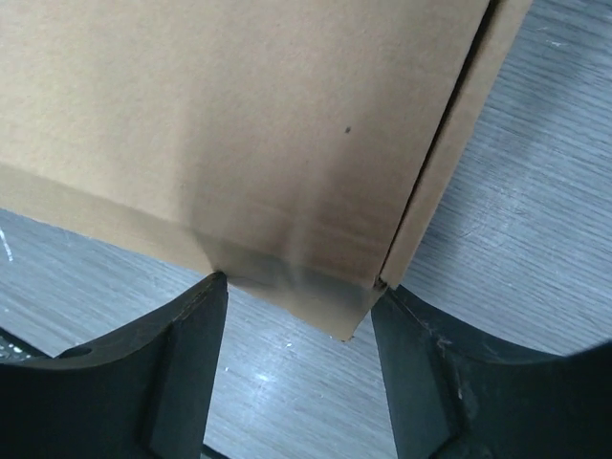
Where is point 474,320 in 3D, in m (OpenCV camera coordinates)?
(0.074, 0.037, 0.158)

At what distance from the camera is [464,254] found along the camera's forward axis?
0.149 metres

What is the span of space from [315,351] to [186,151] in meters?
0.118

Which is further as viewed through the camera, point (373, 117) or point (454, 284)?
point (454, 284)

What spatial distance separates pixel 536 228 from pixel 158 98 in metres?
0.138

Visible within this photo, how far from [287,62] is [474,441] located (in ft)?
0.312

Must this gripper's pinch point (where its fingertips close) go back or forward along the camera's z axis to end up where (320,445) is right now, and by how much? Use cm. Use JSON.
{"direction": "forward", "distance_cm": 6.1}

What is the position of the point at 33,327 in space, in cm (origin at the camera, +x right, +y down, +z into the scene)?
(-17.6, 6.2, 24.5)

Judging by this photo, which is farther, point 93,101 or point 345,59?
point 93,101

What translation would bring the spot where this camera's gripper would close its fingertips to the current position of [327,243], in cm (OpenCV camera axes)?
(1.0, -1.5, -3.4)

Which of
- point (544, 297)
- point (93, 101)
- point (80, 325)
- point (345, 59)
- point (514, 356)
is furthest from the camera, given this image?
point (80, 325)

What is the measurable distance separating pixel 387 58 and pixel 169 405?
0.099 meters

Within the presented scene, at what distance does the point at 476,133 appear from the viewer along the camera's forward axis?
132 millimetres

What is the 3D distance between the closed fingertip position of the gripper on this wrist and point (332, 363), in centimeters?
6.3

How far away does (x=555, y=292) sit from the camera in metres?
0.144

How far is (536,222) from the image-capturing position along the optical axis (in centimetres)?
13.7

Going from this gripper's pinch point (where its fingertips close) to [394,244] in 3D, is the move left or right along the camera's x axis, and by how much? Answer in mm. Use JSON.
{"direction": "right", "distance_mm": 30}

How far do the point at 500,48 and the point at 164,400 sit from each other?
116mm

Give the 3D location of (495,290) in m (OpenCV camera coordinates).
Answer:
(0.079, 0.023, 0.151)

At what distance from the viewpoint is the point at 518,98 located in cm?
12.4

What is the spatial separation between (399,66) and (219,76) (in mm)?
49

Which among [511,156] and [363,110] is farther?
[511,156]

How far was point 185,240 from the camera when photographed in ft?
0.434

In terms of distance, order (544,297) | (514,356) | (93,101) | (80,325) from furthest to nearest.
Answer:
(80,325)
(544,297)
(93,101)
(514,356)

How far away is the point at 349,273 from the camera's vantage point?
118 mm

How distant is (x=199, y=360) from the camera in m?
0.111

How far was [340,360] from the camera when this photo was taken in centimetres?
18.5
